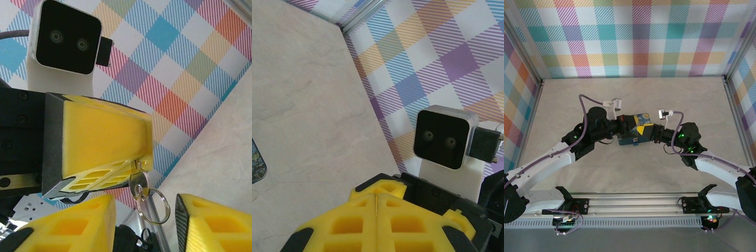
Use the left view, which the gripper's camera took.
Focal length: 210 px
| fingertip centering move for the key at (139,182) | Left 0.1 inches, up 0.0 inches. |
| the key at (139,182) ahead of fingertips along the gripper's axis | 0.6 inches. |
